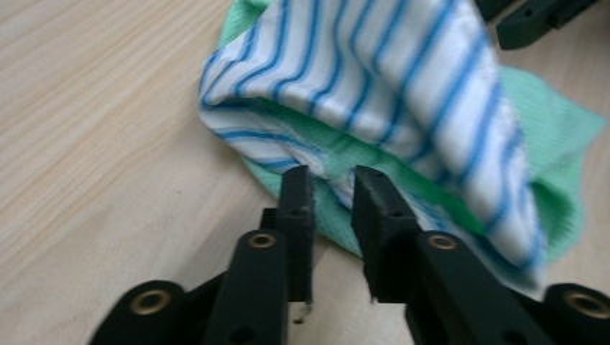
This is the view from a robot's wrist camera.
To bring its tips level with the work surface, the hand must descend 0.023 m.
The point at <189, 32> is 0.000 m above the work surface.
